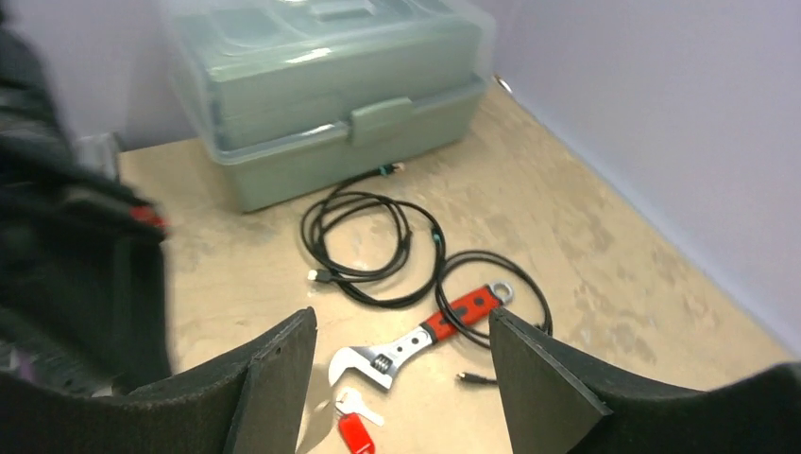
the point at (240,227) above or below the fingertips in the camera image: above
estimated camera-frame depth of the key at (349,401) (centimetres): 42.3
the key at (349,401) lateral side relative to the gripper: left
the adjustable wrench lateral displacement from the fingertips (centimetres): 2.9 left
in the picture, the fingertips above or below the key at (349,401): above
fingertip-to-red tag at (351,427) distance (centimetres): 30.8
